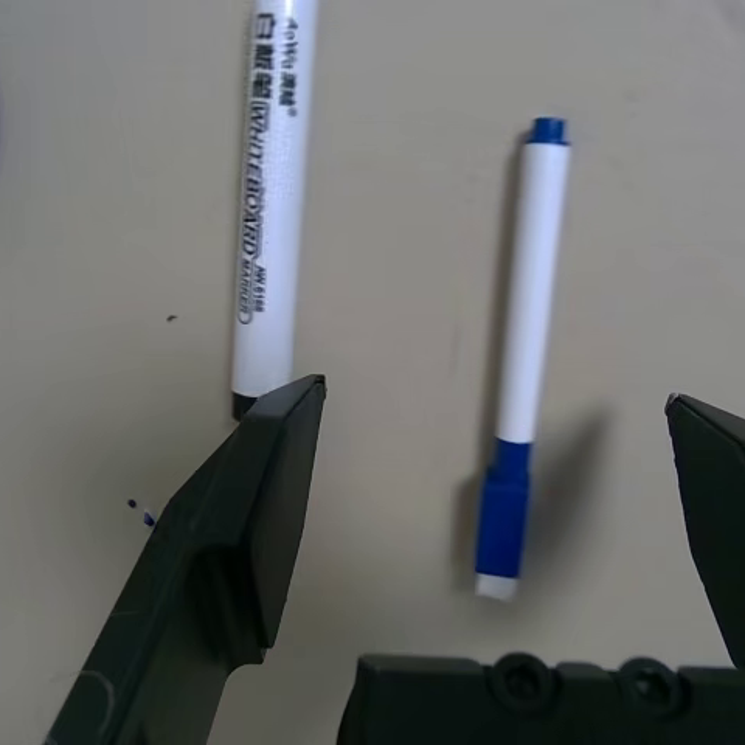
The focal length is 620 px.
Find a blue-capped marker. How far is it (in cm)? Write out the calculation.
Position in the image: (528, 311)
Edge pixels: (493, 598), (549, 117)
Size in the image = √((549 - 493)² + (598 - 117)²) = 484 px
Actual size ≈ 11.4 cm
Distance = focal length × actual size / size in the image = 620 × 11.4 / 484 = 14.6 cm
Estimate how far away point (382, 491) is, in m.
0.155
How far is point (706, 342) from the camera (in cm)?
13.4
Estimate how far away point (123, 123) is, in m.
0.140
